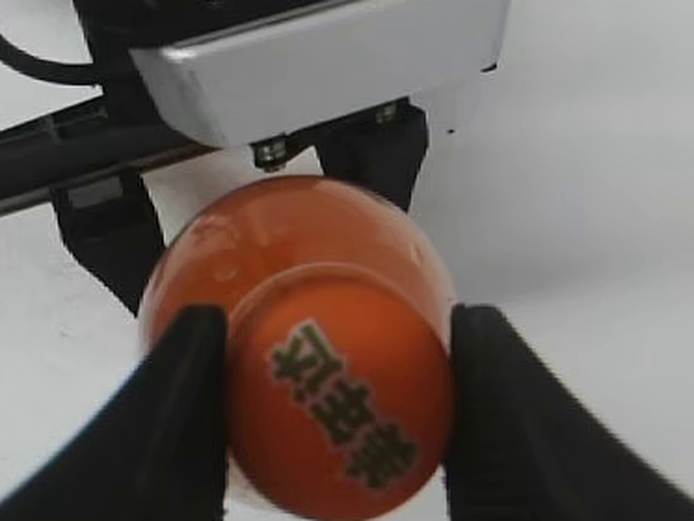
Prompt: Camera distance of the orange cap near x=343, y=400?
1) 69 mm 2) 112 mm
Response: 2

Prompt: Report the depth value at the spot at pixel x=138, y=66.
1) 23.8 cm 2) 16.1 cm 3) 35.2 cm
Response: 2

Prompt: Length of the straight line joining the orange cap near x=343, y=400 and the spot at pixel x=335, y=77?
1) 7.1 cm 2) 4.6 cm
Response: 1

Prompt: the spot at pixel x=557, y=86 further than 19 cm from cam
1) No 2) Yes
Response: 2

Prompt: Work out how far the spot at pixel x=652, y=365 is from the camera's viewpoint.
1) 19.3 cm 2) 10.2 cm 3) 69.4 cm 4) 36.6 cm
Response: 4

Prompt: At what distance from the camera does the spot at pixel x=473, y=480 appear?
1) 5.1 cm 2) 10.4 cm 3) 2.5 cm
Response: 2

